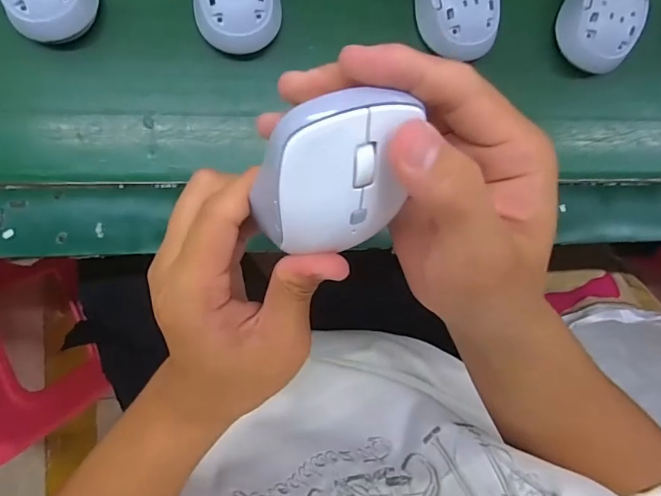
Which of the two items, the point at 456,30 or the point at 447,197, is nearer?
the point at 447,197

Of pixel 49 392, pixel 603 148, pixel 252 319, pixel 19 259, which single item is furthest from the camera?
pixel 49 392

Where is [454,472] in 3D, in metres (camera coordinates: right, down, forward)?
(0.074, 0.134, 0.282)

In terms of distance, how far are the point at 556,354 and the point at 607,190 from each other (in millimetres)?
207

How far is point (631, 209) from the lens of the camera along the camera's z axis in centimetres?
38.0

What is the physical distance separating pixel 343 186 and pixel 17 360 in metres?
1.10

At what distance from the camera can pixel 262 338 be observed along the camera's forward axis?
0.21 meters

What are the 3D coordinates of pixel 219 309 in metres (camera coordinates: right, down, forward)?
(-0.048, 0.026, 0.194)

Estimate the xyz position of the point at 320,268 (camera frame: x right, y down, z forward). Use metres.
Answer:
(-0.004, 0.008, 0.189)

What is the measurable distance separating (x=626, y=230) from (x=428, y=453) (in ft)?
0.84

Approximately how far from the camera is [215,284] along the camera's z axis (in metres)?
0.19

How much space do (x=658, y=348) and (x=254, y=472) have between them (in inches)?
26.61

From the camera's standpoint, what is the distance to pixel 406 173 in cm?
14.3

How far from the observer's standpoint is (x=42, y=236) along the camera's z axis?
12.73 inches

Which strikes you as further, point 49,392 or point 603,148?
point 49,392

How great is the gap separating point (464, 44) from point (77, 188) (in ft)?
1.02

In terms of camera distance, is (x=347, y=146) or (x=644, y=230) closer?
(x=347, y=146)

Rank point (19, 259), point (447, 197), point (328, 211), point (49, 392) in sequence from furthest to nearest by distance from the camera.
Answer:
point (49, 392) > point (19, 259) > point (328, 211) > point (447, 197)

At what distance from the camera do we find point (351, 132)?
14.2 cm

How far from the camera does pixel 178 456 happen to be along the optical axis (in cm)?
25.4

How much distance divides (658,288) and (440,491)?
3.536 feet

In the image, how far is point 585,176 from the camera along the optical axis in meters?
0.39

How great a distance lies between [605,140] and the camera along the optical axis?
1.246 feet
